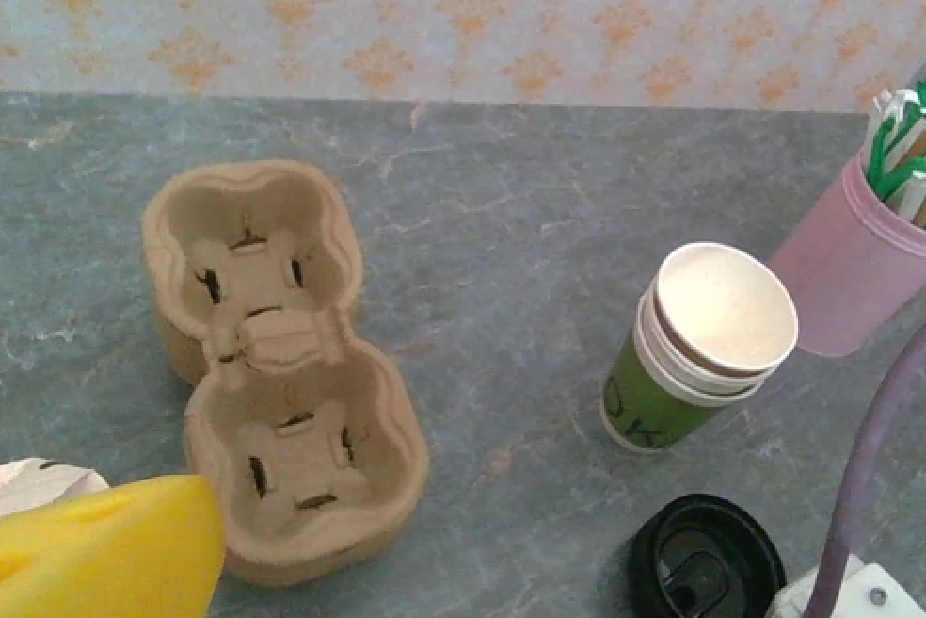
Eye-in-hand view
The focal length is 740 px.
Question for the scene: gripper goes 100 mm ahead in its facing direction — is the coffee near (676, 381) still beyond it?
1: Yes 2: No
1
Question for the scene: gripper goes 100 mm ahead in its facing direction — is the brown two-cup carrier near (279, 385) still beyond it?
1: No 2: Yes
2
lateral delta fingertips to the brown two-cup carrier near (279, 385)
1: left by 154 mm 2: right by 154 mm
1
If you want to line up with the coffee near (676, 381), is it a left or a right move?
1: right 2: left
1
